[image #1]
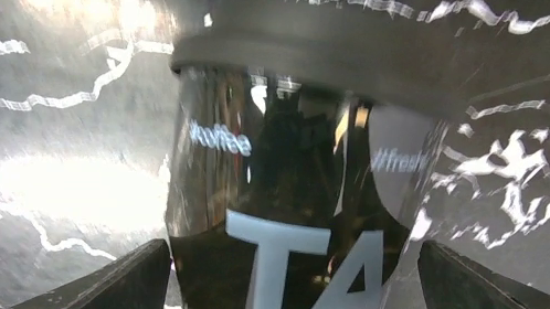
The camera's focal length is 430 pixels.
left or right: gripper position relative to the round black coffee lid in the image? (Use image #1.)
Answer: Left
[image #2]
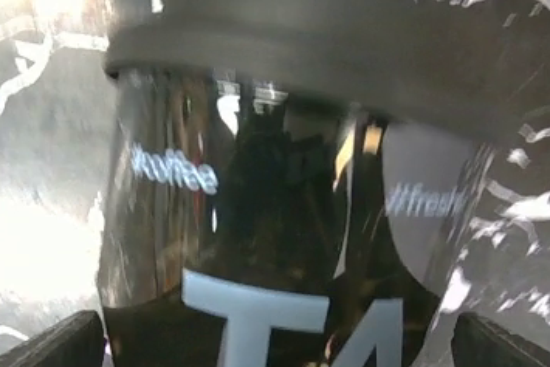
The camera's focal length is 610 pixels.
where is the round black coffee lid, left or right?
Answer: Right
